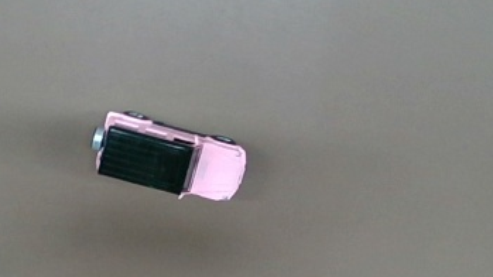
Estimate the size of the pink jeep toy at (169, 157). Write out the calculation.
Actual size ≈ 13.0 cm
Edge pixels: (93, 136), (241, 177)
Size in pixels = √((241 - 93)² + (177 - 136)²) = 154 px
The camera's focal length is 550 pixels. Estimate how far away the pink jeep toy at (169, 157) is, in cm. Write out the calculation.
Depth = focal length · actual size / size in pixels = 550 · 13.0 / 154 = 46.4 cm
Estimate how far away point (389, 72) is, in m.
0.483
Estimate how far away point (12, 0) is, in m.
0.470
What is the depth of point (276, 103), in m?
0.490
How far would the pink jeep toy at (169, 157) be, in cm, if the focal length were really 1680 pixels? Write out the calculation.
Depth = focal length · actual size / size in pixels = 1680 · 13.0 / 154 = 141.8 cm
